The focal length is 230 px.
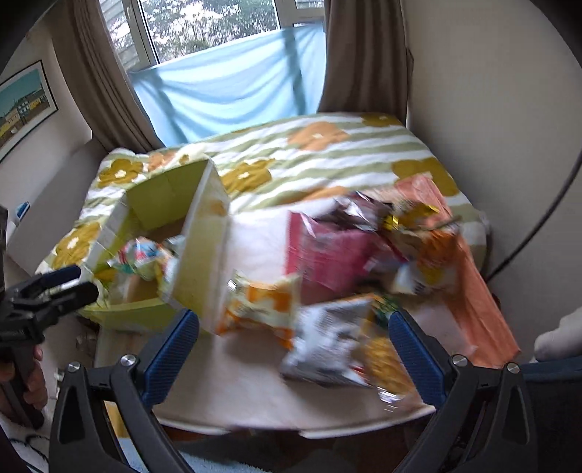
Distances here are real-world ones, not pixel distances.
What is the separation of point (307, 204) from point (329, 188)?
0.989 feet

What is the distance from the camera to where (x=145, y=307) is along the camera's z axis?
228mm

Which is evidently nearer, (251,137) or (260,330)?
(260,330)

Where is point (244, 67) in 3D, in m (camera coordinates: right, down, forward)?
(-0.293, -1.070, 1.117)

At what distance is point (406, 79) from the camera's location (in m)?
0.973

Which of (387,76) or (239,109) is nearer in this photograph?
(387,76)

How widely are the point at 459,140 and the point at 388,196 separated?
0.749 meters

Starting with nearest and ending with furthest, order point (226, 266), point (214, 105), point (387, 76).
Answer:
point (226, 266) → point (387, 76) → point (214, 105)

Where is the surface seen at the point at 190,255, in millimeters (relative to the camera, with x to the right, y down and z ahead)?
(-130, 24, 273)

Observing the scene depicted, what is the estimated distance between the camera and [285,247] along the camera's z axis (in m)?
0.391

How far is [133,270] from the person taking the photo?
34.5 cm

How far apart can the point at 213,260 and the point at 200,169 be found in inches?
7.82

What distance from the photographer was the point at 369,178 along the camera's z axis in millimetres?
738

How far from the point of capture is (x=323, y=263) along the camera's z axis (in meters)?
0.284

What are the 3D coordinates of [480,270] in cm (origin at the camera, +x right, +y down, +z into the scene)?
(57.5, 9.6, 50.3)

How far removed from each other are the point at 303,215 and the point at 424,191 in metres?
0.271

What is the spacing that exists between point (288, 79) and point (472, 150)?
3.739 feet

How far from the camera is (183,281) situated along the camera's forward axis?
0.814 feet

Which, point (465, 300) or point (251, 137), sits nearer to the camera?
point (465, 300)

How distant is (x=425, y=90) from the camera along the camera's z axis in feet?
2.967

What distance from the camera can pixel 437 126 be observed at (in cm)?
90.6

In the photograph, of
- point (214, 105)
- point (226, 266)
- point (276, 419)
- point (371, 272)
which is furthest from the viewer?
point (214, 105)

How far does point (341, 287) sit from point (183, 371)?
0.273 m
